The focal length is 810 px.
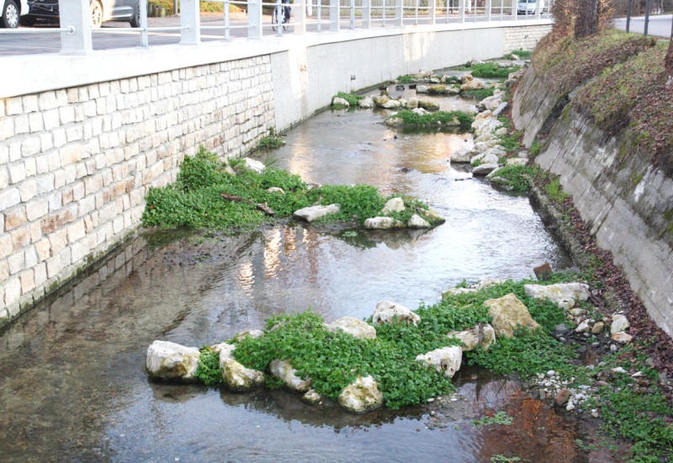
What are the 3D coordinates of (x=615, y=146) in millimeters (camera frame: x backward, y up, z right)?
(-11375, 1205, 3937)

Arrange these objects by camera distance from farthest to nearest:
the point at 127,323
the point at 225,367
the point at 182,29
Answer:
the point at 182,29, the point at 127,323, the point at 225,367

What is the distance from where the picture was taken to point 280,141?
1920cm

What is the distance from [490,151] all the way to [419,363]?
10918 mm

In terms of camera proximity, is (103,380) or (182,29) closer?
(103,380)

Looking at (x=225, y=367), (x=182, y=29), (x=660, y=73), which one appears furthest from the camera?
(x=182, y=29)

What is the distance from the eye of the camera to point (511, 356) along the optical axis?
25.5 ft

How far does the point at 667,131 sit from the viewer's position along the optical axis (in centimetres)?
973

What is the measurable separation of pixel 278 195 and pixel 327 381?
264 inches

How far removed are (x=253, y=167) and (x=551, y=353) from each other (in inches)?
339

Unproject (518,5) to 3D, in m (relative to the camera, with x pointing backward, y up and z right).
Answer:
(-52.53, 14.73, 11.87)

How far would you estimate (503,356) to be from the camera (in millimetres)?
7785

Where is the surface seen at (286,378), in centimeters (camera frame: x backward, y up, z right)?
(-726, -132, -45)

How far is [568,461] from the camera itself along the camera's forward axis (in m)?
6.11

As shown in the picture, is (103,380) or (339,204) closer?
(103,380)

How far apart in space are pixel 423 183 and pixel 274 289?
6.50 metres

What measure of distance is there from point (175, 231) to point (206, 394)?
516 cm

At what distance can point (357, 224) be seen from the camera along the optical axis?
41.7ft

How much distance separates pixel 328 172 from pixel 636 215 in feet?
26.5

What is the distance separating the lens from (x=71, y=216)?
9695 millimetres

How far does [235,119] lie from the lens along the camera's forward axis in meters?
16.7

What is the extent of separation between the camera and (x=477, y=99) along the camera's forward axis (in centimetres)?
2884

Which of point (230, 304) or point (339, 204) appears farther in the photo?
point (339, 204)
